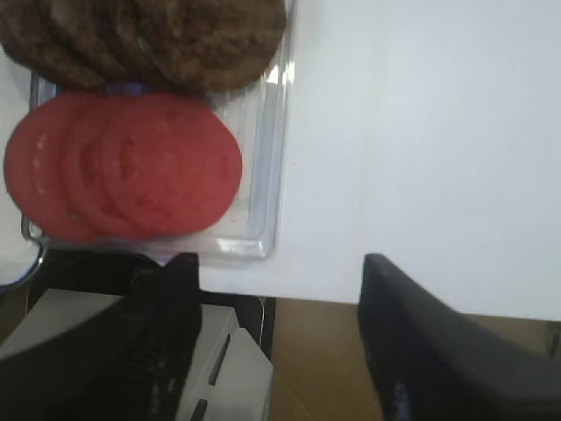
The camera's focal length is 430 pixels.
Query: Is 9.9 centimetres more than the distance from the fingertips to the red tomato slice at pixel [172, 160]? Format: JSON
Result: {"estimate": false}
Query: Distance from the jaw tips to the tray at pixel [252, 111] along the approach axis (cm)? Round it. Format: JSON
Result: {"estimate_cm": 17}
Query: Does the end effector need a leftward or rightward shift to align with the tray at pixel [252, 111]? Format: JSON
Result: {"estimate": "left"}
